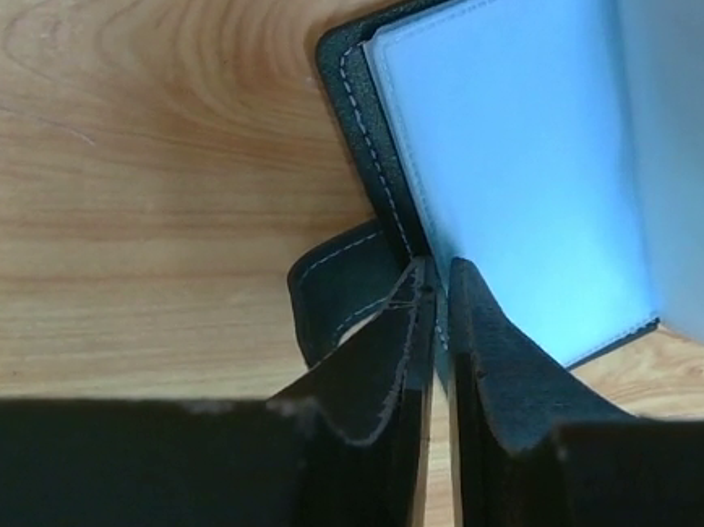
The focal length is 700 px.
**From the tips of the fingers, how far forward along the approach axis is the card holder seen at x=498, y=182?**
1.0 cm

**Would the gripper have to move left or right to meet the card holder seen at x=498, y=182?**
right

